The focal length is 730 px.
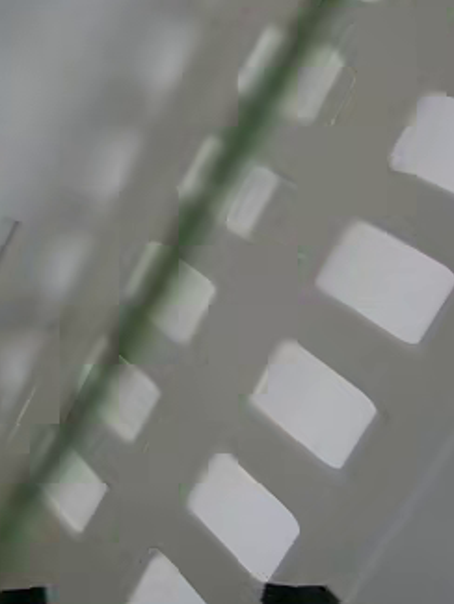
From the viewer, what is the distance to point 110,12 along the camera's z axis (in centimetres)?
13.2

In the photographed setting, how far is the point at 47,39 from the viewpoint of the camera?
127 mm

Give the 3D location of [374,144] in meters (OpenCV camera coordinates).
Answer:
(0.026, -0.028, 0.132)

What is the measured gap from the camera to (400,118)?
0.130 m

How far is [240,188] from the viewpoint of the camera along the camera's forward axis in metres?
0.144

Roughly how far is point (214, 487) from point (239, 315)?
0.033m

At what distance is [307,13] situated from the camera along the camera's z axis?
0.457 ft

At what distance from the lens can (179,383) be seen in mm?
147

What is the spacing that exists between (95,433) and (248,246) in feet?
0.170

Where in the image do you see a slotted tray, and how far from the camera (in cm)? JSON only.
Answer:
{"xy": [410, 283], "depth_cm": 12.7}

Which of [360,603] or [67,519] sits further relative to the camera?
[67,519]

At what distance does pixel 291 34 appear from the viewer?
0.462 feet

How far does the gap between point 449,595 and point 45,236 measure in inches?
3.80

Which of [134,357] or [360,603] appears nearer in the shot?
[360,603]

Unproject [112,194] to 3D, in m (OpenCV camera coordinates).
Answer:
(-0.024, -0.023, 0.152)

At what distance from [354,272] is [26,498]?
0.290ft

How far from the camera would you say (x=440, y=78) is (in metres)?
0.127
